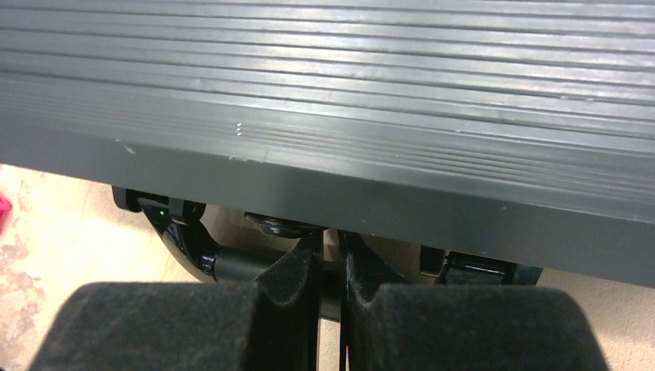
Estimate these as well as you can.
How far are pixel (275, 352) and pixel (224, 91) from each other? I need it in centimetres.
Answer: 4.8
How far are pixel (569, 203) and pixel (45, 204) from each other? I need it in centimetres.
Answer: 26.2
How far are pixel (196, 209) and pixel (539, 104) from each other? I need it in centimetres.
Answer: 11.9
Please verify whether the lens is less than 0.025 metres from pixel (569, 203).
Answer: no
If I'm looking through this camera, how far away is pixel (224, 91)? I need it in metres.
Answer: 0.065
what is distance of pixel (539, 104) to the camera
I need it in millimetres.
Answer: 52
